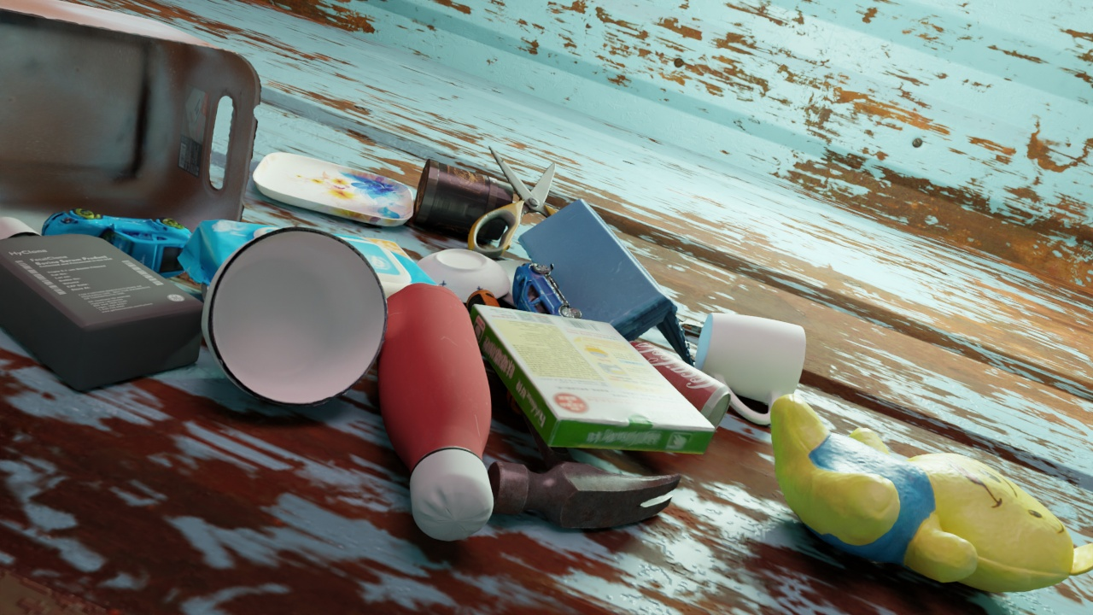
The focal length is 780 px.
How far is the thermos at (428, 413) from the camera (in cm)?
51.1
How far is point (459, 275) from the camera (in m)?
0.785
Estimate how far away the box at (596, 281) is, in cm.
81.8
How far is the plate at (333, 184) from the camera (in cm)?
96.2
